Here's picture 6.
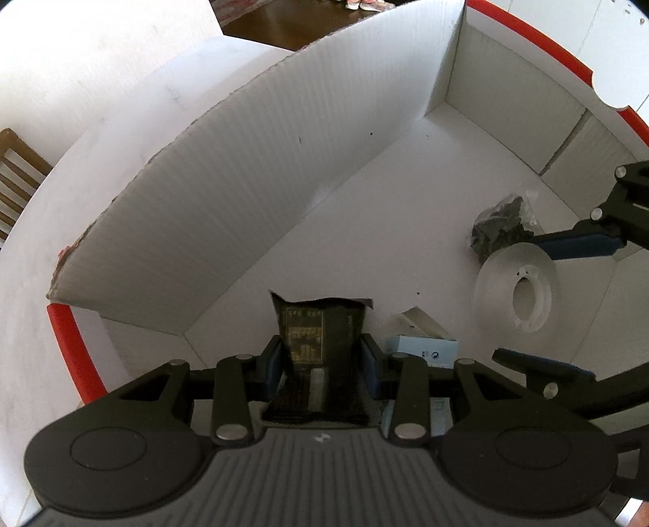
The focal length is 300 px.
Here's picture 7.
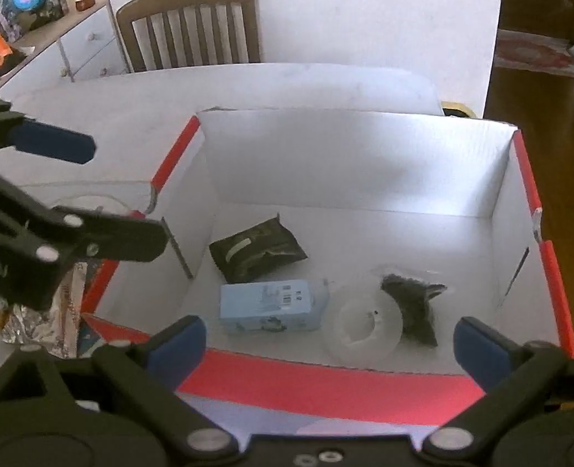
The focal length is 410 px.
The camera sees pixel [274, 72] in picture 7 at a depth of 593 millimetres.
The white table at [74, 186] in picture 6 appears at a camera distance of 283 millimetres.
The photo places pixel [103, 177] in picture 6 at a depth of 276 millimetres.
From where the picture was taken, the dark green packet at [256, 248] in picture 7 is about 362 millimetres away.
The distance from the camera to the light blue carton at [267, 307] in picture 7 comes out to 301 millimetres.
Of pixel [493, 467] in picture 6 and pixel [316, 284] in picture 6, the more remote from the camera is pixel [316, 284] in picture 6.
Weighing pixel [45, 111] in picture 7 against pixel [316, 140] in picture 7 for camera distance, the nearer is pixel [316, 140] in picture 7.
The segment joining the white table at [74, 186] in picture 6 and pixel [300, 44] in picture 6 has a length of 1479 millimetres.
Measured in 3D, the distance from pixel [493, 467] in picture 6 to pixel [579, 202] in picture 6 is 240 millimetres.
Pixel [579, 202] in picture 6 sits 183 millimetres from the camera.
